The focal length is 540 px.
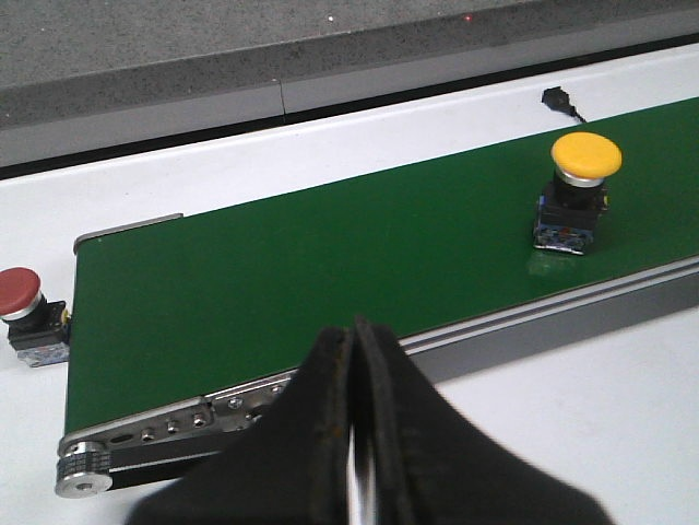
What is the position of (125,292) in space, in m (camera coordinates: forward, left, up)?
(0.361, 0.150, -0.035)

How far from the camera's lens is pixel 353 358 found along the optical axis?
0.10m

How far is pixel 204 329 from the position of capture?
1.109 feet

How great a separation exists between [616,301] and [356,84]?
1.147 feet

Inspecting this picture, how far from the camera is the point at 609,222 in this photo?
381 millimetres

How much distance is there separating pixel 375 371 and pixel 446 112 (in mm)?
543

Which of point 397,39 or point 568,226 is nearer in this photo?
point 568,226

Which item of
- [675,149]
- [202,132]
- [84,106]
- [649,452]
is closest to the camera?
[649,452]

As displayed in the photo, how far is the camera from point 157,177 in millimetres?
543

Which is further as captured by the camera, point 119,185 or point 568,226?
point 119,185

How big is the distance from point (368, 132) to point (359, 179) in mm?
167

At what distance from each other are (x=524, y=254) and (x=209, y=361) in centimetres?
21.6

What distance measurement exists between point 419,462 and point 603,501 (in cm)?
33.0

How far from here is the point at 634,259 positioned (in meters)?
0.36

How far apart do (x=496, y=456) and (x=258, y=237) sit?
337 millimetres

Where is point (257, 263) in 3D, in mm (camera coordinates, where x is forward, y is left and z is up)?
(373, 65, -16)

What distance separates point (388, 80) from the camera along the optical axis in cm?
59.4

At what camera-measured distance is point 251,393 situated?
1.031 ft

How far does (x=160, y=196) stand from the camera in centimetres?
52.4

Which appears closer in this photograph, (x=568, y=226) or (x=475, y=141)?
(x=568, y=226)

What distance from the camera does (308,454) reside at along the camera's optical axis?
6.5 centimetres

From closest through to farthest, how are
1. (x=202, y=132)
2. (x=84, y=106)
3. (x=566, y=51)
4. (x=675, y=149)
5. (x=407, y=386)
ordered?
(x=407, y=386) → (x=675, y=149) → (x=84, y=106) → (x=202, y=132) → (x=566, y=51)

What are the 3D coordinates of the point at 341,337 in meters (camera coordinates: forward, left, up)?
(0.104, 0.002, -0.019)
